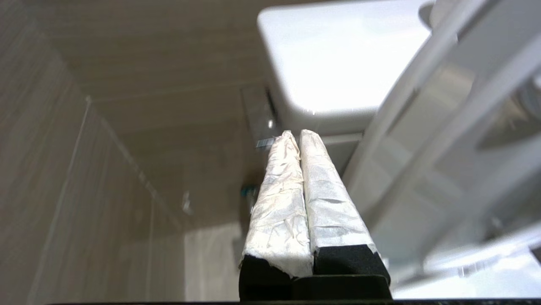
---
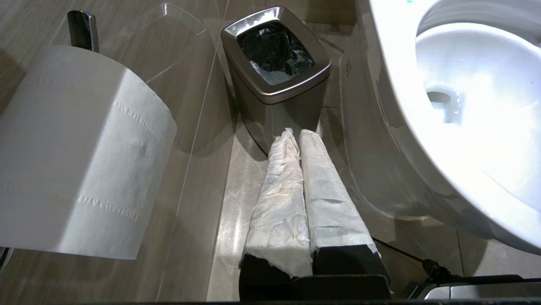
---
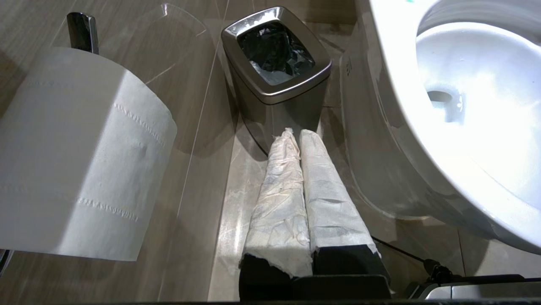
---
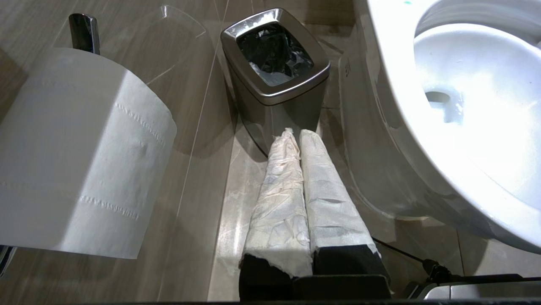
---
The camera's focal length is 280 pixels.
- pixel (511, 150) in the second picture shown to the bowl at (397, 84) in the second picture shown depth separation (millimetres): 82
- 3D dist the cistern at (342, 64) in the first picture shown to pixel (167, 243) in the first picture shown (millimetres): 671
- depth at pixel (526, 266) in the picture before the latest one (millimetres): 612
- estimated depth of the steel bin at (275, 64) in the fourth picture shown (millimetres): 661
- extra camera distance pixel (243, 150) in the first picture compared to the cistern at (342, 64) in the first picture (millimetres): 389
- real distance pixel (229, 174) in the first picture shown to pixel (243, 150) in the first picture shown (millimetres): 99
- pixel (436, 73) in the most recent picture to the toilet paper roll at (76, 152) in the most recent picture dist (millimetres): 609
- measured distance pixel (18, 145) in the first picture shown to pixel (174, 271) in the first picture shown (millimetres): 555
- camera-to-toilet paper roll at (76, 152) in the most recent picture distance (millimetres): 127
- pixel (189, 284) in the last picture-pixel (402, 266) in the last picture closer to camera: pixel (189, 284) in the last picture
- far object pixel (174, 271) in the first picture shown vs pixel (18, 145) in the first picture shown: pixel (174, 271) in the first picture shown
